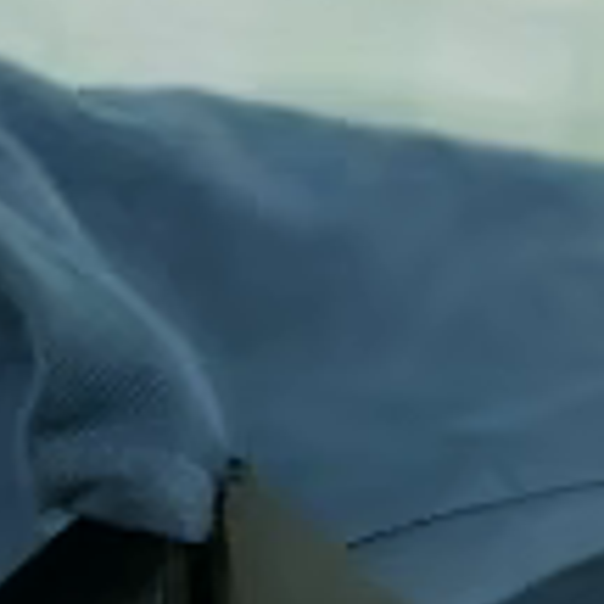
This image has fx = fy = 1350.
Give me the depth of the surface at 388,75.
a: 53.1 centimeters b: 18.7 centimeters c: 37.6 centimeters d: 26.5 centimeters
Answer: d
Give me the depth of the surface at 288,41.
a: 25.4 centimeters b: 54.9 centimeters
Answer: a
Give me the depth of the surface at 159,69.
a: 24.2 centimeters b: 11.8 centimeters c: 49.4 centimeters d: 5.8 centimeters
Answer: a
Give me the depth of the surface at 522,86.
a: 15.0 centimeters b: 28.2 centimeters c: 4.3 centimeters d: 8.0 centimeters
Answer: b
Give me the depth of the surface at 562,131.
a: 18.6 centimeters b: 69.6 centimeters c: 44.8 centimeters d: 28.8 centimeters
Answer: d
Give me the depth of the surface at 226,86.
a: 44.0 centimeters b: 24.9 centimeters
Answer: b
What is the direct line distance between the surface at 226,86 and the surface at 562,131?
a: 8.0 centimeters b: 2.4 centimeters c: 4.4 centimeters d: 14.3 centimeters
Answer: a
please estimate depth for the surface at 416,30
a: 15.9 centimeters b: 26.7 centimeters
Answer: b
